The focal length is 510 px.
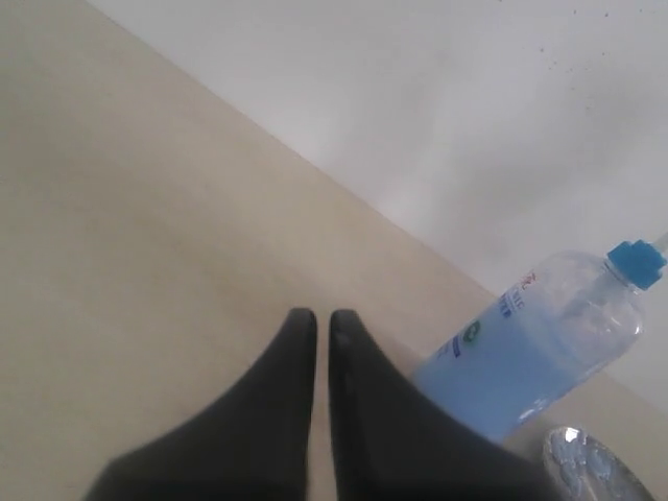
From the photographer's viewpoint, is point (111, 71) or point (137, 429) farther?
point (111, 71)

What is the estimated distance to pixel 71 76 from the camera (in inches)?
19.84

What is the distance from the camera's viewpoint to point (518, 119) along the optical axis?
2.004ft

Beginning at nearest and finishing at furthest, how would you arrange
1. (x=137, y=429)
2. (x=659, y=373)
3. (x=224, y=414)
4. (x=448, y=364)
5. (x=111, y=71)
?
(x=224, y=414), (x=137, y=429), (x=448, y=364), (x=111, y=71), (x=659, y=373)

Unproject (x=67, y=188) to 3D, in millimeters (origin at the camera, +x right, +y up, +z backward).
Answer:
(-199, 29, -389)

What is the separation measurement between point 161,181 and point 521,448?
42.0 cm

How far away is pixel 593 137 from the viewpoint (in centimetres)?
60.7

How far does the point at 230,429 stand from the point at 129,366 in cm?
27.4

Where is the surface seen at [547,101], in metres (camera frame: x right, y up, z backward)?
(0.248, 0.144, -0.595)

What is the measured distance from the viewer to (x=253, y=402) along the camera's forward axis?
75mm

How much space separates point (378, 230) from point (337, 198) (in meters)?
0.067

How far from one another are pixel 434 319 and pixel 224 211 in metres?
0.264

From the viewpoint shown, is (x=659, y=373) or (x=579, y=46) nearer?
(x=579, y=46)

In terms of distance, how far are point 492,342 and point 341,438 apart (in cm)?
36.0

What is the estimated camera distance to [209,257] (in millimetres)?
428

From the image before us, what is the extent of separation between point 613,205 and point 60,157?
0.613m

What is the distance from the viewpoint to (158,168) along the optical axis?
477mm

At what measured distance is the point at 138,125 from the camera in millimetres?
511

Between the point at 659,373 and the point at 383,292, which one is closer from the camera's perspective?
the point at 383,292

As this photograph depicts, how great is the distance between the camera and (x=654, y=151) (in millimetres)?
604

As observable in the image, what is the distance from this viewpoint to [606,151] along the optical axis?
61.3cm

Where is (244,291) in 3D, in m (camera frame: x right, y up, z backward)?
(-0.072, -0.053, -0.423)

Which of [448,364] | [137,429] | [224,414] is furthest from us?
[448,364]
